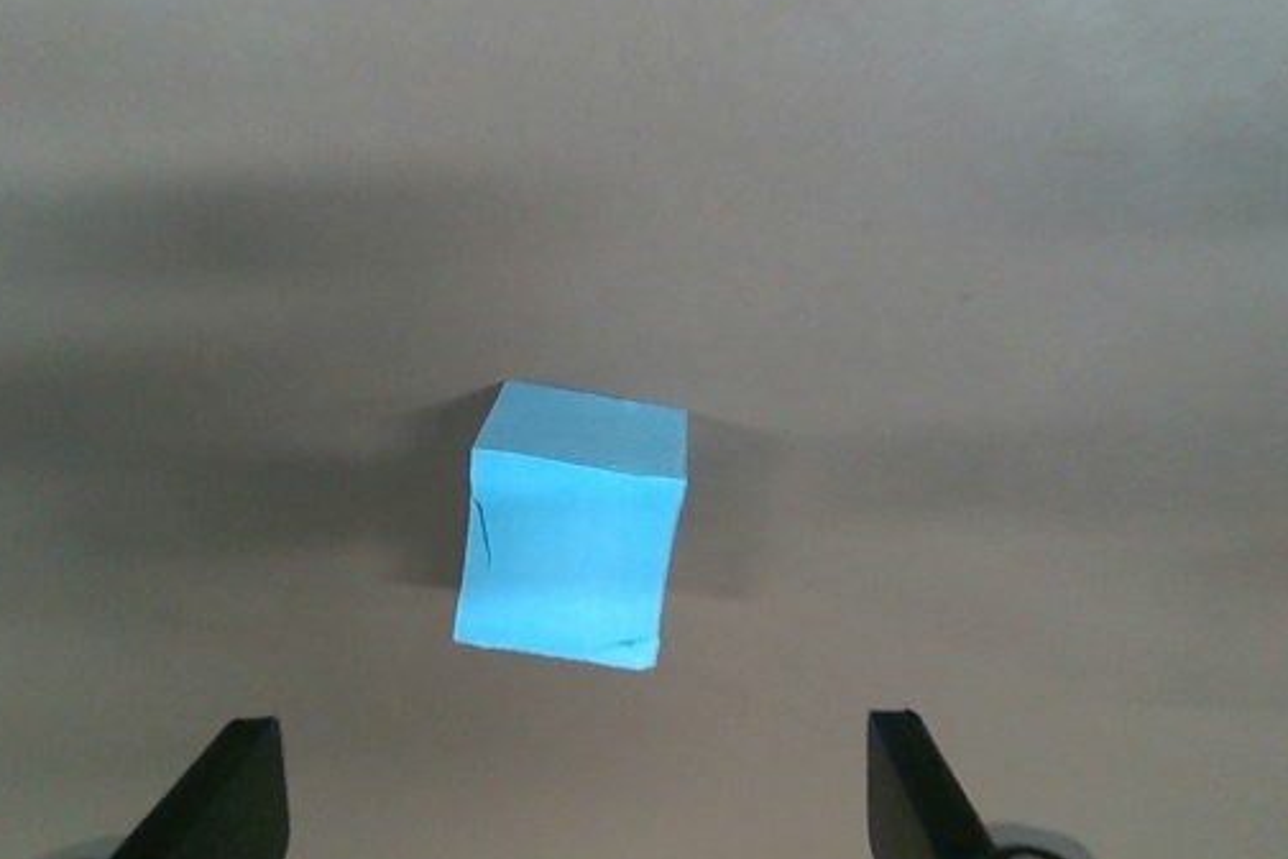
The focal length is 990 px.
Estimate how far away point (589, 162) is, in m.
0.301
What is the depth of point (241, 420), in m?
0.328
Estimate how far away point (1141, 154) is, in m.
0.295
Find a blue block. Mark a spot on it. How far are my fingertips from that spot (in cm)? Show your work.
Where the fingertips would meet: pixel (577, 732), depth: about 16.4 cm
Blue block: pixel (576, 471), depth: about 26.3 cm
Forward = object depth - fingertip depth = 26.3 - 16.4 = 9.9 cm
Right of the fingertips: about -0.7 cm
Down from the fingertips: about -3.3 cm
Straight-line distance = sqrt(forward^2 + right^2 + down^2) = sqrt(9.9^2 + (-0.7)^2 + (-3.3)^2) = 10.5 cm
